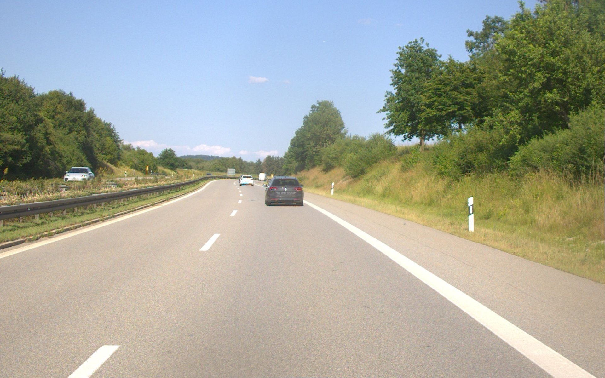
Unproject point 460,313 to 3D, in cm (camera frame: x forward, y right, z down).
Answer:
(1165, 173, 137)

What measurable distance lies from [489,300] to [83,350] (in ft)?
17.7

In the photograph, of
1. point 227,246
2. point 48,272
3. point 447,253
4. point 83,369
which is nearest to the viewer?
point 83,369

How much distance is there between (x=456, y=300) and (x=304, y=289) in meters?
2.21

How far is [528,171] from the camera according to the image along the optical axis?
42913 mm

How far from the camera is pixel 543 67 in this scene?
1783 inches

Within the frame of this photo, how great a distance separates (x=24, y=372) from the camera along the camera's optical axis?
8.28 m

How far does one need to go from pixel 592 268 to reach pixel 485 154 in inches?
1500

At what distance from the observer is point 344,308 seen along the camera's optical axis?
12085 mm

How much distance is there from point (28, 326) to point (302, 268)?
7.11 m

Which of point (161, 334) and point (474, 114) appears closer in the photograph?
point (161, 334)

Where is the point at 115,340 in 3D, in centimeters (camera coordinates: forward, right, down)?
(974, -167, 139)

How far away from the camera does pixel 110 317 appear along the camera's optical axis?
37.0 feet

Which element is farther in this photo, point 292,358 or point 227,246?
point 227,246

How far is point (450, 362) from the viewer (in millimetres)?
8674

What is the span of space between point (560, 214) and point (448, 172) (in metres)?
29.3

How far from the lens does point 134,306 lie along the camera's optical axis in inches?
483

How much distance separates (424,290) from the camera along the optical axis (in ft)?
46.0

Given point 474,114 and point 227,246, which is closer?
point 227,246

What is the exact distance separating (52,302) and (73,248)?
8.74m

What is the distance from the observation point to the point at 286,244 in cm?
2282

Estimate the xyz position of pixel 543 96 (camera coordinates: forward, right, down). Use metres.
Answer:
(47.27, 10.63, -3.86)

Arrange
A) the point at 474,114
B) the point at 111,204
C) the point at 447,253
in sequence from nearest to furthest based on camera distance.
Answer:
the point at 447,253
the point at 111,204
the point at 474,114
